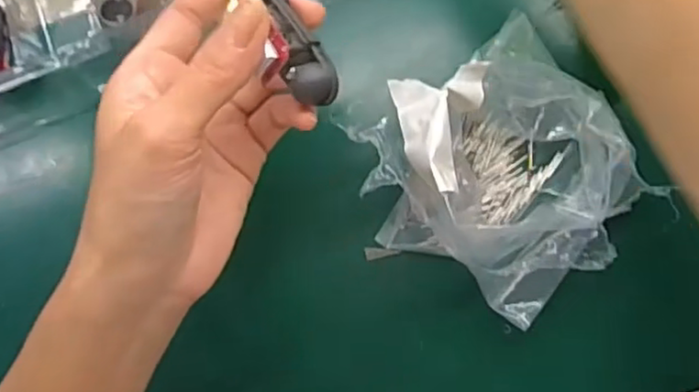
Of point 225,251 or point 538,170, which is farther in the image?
point 538,170

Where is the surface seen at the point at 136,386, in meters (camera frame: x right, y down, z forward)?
(-0.092, 0.082, 0.293)

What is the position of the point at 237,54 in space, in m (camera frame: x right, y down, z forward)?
(-0.042, -0.053, 0.244)

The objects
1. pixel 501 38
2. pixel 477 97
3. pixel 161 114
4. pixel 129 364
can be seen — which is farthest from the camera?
pixel 501 38

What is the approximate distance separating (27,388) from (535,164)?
0.865 feet

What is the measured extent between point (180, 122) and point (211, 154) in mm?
49

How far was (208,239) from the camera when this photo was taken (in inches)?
10.98

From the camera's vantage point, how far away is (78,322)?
25.6 cm

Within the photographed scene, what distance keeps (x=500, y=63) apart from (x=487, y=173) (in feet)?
0.198

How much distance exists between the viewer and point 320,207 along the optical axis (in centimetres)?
36.0

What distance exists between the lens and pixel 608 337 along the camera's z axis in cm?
34.5

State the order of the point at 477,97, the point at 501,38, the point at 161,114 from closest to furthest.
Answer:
1. the point at 161,114
2. the point at 477,97
3. the point at 501,38

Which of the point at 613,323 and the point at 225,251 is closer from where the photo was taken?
the point at 225,251

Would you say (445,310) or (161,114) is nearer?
(161,114)

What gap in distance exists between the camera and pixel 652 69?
259 millimetres

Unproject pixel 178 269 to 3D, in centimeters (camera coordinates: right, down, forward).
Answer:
(-6.8, 2.9, 26.7)

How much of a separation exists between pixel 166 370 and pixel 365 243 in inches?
4.80

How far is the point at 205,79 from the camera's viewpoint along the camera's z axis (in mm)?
243

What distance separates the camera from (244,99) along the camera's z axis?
11.77 inches

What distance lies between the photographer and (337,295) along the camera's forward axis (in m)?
0.358

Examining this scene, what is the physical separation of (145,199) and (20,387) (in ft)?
0.324

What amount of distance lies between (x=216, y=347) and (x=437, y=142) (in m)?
0.159

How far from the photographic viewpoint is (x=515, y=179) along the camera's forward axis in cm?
35.8
